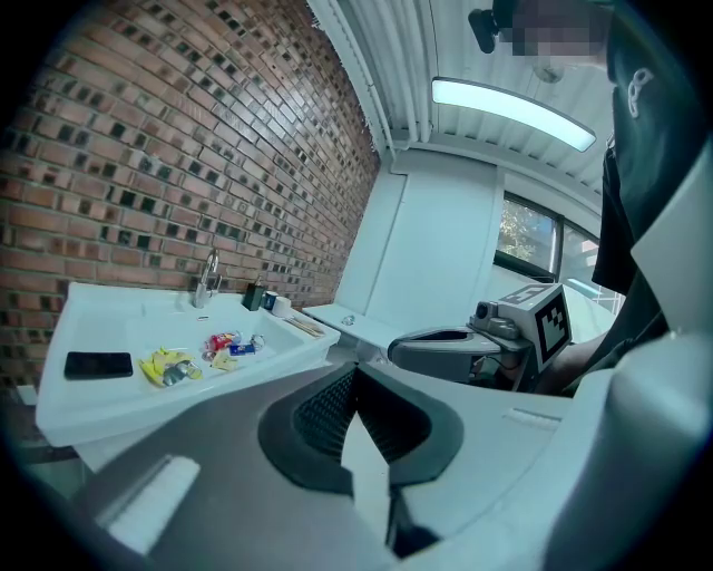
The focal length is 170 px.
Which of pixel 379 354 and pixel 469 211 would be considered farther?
pixel 469 211

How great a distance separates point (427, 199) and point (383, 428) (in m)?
1.934

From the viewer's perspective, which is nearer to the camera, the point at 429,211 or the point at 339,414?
the point at 339,414

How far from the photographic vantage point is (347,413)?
0.089 m

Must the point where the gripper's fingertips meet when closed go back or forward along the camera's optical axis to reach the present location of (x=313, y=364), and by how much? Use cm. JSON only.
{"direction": "forward", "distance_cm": 63.9}

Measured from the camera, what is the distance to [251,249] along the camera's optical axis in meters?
0.771

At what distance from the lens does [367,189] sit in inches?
67.03

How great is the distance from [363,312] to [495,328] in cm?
160.5

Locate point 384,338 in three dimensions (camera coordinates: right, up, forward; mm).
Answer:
(203, -411, 1186)

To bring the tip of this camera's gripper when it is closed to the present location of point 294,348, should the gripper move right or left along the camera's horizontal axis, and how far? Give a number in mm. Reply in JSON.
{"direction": "left", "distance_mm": 231}

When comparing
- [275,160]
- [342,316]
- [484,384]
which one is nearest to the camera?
[484,384]

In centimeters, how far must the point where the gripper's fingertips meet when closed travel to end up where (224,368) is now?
65.9

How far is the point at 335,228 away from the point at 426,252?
0.887 meters

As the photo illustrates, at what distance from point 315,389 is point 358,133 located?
5.671ft

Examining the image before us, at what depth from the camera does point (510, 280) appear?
148.6 centimetres

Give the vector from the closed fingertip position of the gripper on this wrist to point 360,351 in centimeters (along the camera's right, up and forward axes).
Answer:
(2.2, -58.3, 136.2)

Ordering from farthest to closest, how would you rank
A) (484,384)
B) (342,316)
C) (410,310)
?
1. (410,310)
2. (342,316)
3. (484,384)

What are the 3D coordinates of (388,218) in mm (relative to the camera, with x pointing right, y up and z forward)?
(333, 687, 1717)

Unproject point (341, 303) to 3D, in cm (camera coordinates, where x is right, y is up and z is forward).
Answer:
(-17.0, -23.6, 181.9)

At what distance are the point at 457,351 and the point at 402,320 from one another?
5.030ft

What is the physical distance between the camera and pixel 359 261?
5.866 feet

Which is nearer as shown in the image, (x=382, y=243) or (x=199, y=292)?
(x=199, y=292)

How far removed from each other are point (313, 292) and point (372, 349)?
696 millimetres

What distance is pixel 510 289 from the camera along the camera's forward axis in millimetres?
1481

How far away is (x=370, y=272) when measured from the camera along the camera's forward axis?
5.701ft

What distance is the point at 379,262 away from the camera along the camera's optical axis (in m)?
1.712

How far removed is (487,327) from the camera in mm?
156
